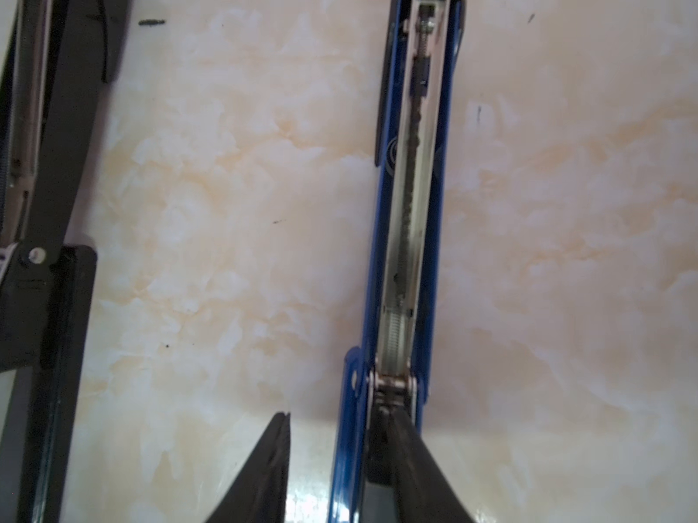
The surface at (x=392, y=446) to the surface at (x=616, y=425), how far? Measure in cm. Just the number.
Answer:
10.1
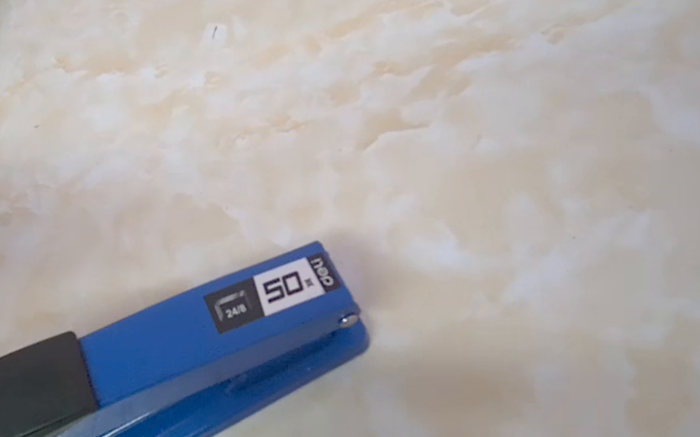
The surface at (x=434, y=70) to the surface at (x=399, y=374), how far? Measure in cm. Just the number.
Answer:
12.1
